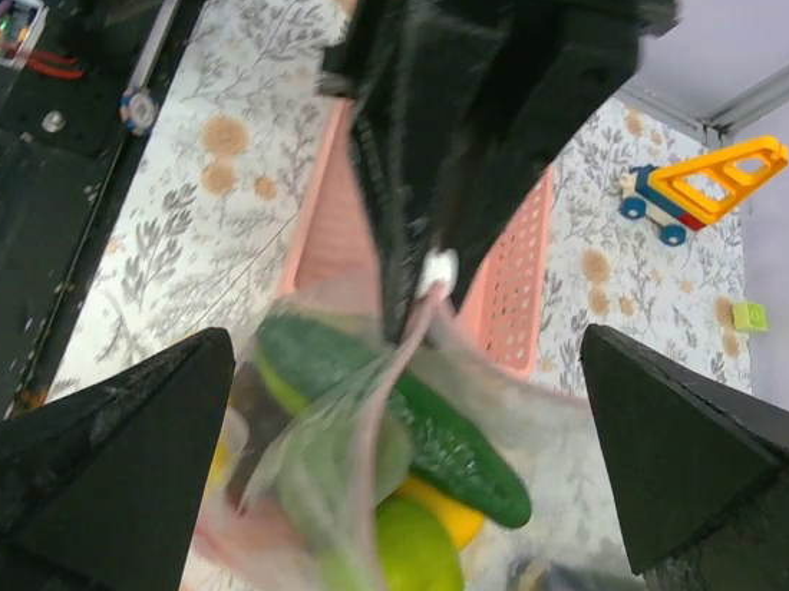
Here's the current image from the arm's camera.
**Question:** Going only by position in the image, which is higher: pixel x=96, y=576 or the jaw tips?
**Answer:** the jaw tips

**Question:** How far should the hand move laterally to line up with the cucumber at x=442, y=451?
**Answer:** 1.5 cm to the right

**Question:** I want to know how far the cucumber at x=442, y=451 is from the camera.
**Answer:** ~26.7 cm

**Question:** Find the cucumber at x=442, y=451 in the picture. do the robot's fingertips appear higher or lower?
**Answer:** higher

